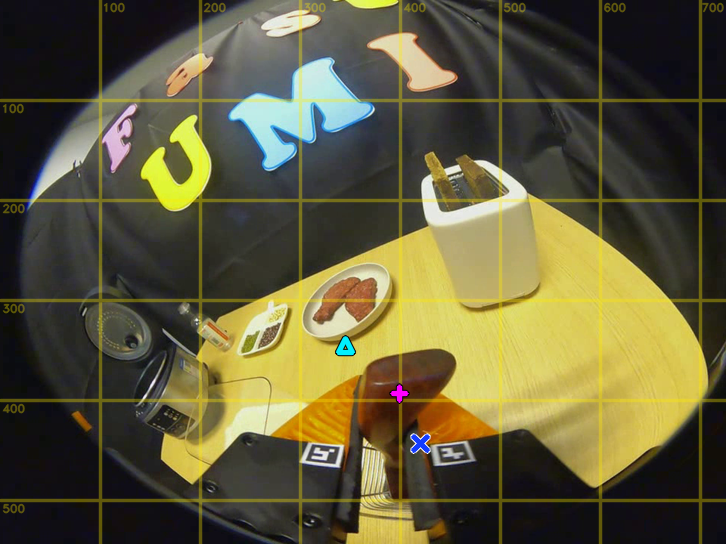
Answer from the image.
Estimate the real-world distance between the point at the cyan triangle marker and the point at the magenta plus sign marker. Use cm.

34.8

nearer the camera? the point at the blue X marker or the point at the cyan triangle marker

point at the blue X marker

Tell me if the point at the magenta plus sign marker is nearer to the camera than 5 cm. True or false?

false

